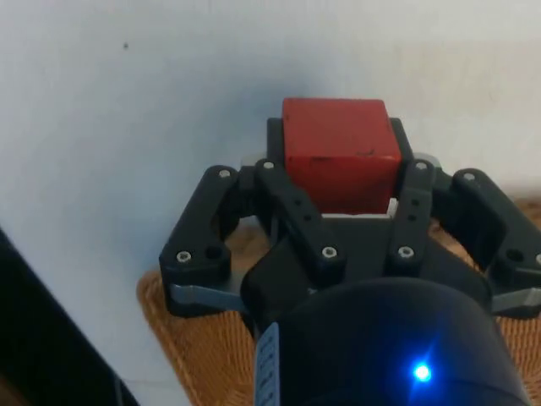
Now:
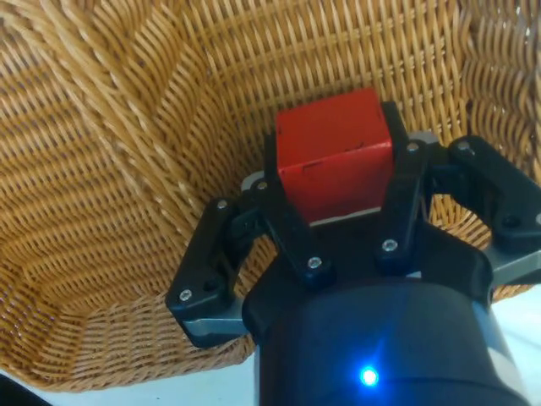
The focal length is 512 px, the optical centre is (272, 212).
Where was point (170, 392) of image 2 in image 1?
out of view
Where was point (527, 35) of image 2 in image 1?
out of view
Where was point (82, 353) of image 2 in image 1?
out of view
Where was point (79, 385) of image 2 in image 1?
out of view
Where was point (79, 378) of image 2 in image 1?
out of view
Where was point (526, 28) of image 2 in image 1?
out of view
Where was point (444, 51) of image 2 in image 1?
out of view
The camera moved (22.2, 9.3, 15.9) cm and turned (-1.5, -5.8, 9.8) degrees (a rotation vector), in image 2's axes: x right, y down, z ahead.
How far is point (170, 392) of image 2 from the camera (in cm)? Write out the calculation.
Match in image 1: out of view, so can't triangulate
Estimated depth: about 55.7 cm
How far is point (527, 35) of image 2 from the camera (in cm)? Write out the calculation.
Match in image 1: out of view, so can't triangulate
Estimated depth: about 22.4 cm
